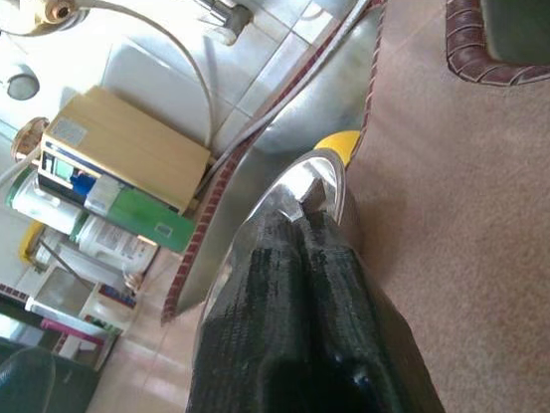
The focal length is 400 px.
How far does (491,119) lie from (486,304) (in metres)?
0.075

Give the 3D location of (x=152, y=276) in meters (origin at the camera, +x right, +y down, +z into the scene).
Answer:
(-0.245, 0.140, 0.797)

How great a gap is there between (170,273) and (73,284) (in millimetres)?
383

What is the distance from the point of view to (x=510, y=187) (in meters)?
0.127

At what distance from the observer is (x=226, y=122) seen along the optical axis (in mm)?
744

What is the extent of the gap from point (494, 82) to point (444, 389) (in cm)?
12.1

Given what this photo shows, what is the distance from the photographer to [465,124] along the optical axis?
165 mm

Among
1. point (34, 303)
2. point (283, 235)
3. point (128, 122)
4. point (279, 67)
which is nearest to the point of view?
point (283, 235)

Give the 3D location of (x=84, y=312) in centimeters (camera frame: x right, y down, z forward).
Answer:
(-34.1, 19.0, 70.6)

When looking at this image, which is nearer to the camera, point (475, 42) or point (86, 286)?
point (475, 42)

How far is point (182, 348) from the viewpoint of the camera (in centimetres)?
35.6

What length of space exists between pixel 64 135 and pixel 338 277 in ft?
2.218

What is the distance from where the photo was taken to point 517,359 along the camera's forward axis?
9.8cm

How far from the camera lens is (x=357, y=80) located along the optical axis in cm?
50.1

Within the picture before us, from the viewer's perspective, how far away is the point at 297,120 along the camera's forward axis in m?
0.583

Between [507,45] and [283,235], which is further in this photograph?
[507,45]

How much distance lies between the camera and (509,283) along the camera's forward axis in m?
0.110

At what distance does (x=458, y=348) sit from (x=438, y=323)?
12mm

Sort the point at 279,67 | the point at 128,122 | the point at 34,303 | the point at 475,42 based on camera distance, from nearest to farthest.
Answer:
the point at 475,42
the point at 279,67
the point at 128,122
the point at 34,303

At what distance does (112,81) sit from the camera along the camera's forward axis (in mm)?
731

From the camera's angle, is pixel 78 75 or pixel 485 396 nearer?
pixel 485 396

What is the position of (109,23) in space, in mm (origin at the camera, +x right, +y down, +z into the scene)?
(-265, -293, 633)

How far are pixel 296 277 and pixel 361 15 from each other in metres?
0.436
